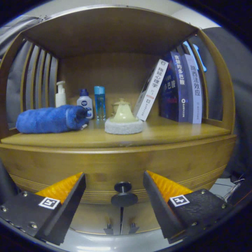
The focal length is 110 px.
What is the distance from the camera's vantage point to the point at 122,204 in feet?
0.386

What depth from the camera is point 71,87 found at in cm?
45.9

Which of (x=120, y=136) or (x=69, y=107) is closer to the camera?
(x=120, y=136)

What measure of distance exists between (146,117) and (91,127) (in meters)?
0.173

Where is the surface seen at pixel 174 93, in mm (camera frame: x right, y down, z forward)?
(159, -121, 333)

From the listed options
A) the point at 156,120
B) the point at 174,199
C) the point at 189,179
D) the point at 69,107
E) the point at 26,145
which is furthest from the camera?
the point at 156,120

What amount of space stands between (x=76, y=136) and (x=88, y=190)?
4.35 inches

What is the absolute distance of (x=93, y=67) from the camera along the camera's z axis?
0.455 metres

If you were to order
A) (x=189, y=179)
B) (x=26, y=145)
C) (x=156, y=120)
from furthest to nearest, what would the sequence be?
(x=156, y=120) > (x=189, y=179) > (x=26, y=145)

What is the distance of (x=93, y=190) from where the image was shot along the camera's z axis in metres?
0.154

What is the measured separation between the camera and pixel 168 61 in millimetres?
320

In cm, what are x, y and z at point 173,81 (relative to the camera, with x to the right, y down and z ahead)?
(15.7, -16.5, 32.2)

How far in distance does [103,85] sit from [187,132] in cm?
41.5

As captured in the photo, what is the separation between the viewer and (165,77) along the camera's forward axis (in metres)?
0.380

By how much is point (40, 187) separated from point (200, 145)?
30.9 cm

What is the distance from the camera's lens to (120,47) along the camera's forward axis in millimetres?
396

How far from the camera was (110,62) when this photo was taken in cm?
45.9

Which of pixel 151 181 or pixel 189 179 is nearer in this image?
pixel 151 181

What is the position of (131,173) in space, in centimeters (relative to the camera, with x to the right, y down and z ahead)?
(0.9, 8.1, 15.6)

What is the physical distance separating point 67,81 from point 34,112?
32.8 centimetres

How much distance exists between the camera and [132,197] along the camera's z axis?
119 mm

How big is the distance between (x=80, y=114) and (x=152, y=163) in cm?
20.2

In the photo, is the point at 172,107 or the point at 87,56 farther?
the point at 87,56
